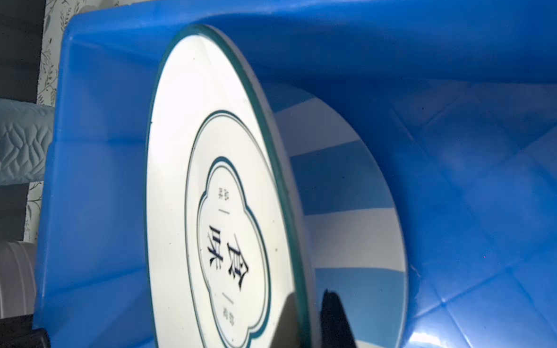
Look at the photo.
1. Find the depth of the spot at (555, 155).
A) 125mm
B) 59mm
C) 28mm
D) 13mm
A)
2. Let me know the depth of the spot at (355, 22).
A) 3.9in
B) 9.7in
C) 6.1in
A)
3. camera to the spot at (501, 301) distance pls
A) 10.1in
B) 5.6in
B)
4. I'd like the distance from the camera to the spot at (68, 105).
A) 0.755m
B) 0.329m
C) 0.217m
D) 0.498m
C)
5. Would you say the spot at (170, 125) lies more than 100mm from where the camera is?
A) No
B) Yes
B)
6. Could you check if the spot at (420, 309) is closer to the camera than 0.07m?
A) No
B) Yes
A)
